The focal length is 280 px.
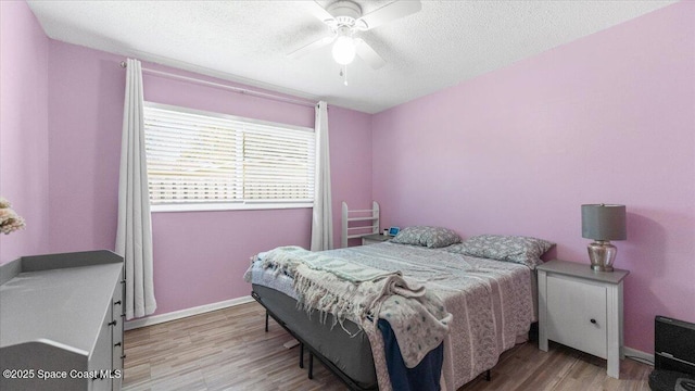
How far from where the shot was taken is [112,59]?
2.61 m

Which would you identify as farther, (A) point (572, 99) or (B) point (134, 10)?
(A) point (572, 99)

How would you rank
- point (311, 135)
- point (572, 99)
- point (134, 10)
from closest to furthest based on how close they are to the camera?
point (134, 10), point (572, 99), point (311, 135)

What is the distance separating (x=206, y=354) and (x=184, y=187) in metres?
1.66

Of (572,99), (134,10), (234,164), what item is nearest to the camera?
(134,10)

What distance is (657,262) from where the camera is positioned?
2.07m

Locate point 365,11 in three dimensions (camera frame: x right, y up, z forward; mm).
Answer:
(125, 1285, 1940)

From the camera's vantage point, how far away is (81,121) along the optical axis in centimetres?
248

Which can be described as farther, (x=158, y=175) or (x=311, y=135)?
(x=311, y=135)

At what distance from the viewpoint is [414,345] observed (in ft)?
4.30

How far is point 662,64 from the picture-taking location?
2049mm

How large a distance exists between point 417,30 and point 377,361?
7.67 ft

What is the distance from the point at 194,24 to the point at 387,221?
10.9ft

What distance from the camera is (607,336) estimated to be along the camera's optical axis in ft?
6.44

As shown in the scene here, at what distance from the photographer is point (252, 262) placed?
261 cm

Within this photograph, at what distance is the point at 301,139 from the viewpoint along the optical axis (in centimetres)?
381

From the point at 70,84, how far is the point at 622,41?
15.2 feet

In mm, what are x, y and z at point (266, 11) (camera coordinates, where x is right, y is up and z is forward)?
(-588, 1338, 2021)

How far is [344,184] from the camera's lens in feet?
13.9

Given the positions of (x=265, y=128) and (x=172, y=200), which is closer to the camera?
(x=172, y=200)

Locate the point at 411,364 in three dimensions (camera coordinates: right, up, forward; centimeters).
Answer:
(29, -78, 129)

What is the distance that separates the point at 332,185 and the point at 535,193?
97.4 inches

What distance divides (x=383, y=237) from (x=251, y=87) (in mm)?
2613
